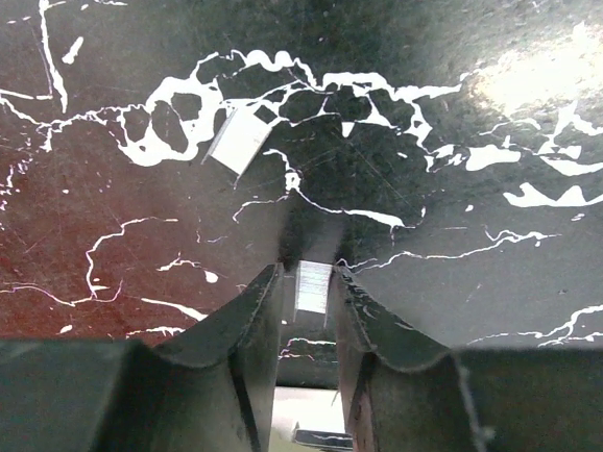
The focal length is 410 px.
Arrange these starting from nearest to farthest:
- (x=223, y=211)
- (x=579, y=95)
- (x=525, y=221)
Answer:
1. (x=579, y=95)
2. (x=525, y=221)
3. (x=223, y=211)

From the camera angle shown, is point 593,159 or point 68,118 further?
point 68,118

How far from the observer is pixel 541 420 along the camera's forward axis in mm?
29

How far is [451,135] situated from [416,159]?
0.47 inches

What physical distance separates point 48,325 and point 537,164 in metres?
0.227

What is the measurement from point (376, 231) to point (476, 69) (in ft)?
0.192

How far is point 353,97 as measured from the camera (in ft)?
0.379

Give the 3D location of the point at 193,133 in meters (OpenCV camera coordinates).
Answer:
(-0.035, -0.030, 0.132)

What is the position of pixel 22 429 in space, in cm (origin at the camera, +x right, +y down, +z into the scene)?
(-2.0, 1.5, 3.0)

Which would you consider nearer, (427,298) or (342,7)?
(342,7)

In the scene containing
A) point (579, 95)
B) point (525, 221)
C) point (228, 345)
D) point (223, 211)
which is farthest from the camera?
point (223, 211)

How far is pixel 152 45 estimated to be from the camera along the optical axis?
11.9 centimetres

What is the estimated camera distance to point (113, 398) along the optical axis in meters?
0.031

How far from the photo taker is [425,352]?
0.073 meters

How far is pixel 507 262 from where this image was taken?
135mm

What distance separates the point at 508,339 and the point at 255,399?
0.120m

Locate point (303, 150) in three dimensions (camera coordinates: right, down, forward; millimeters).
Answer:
(1, -24, 127)

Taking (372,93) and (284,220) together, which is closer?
(372,93)

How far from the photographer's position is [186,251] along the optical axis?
0.161 m

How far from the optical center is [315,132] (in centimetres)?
12.3

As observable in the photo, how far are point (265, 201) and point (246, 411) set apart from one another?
0.282 feet

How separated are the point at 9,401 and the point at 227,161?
0.109m

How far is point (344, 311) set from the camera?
10.4 centimetres
